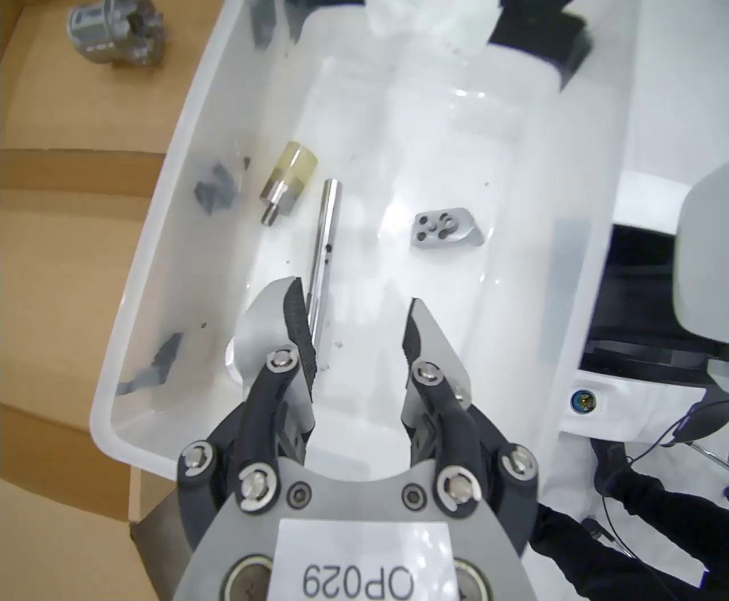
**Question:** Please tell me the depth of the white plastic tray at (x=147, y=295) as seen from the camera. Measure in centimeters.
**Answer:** about 11.9 cm

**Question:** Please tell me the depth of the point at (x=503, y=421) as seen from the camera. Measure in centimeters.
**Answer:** about 14.0 cm

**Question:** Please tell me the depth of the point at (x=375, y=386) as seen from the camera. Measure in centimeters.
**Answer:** about 20.0 cm

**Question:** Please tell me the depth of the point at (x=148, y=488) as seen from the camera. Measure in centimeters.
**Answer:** about 14.8 cm

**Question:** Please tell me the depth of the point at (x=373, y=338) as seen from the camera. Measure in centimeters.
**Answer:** about 20.1 cm

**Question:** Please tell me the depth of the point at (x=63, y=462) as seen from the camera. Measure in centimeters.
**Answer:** about 17.6 cm

